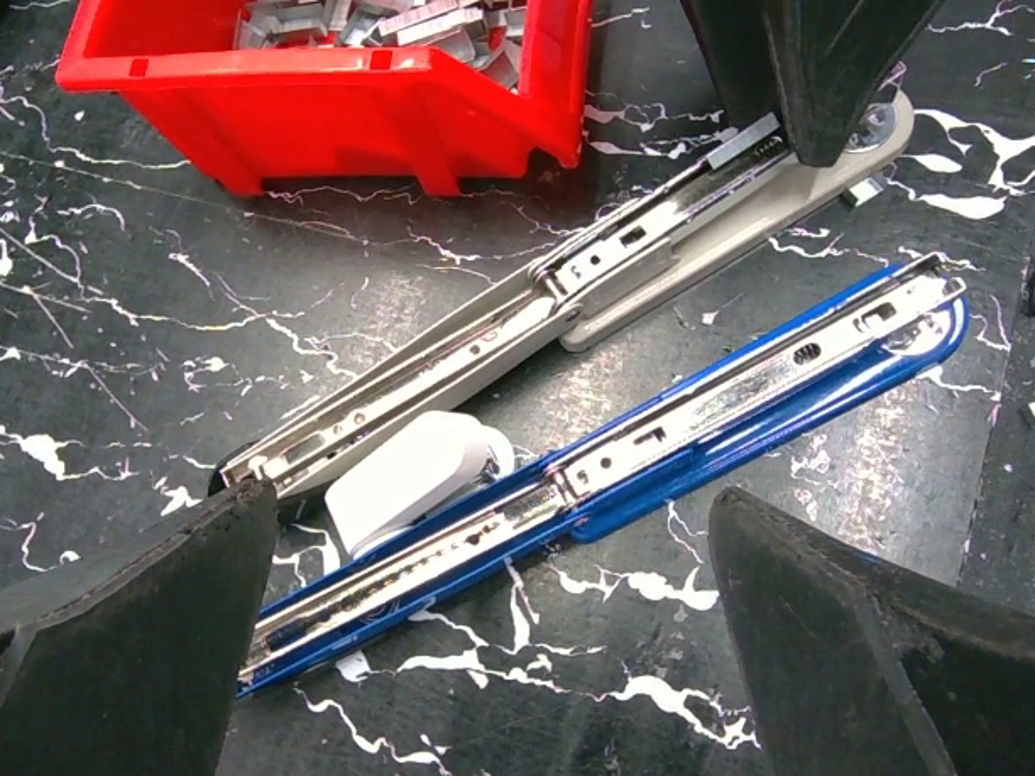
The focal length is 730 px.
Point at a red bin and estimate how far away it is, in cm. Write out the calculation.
Pixel: (273, 110)
Opposite edges: (125, 98), (582, 98)
Span in the image = 582 - 125 = 457 px
True span: about 16.5 cm
Depth = focal length * true span / span in the image = 730 * 16.5 / 457 = 26.4 cm
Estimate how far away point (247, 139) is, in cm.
28.2
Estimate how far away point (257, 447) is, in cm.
26.1
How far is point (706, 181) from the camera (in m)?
0.249
